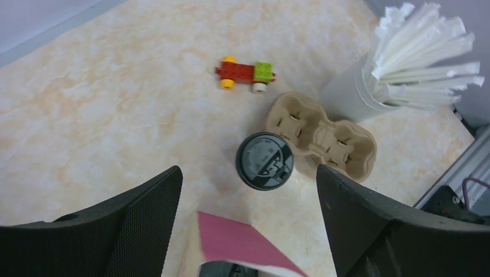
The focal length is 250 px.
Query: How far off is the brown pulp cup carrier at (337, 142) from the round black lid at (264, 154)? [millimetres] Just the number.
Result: 191
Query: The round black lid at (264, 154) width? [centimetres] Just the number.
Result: 8.7
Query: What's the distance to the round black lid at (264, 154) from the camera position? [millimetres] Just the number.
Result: 378
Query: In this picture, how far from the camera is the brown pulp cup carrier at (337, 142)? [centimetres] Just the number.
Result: 49.2
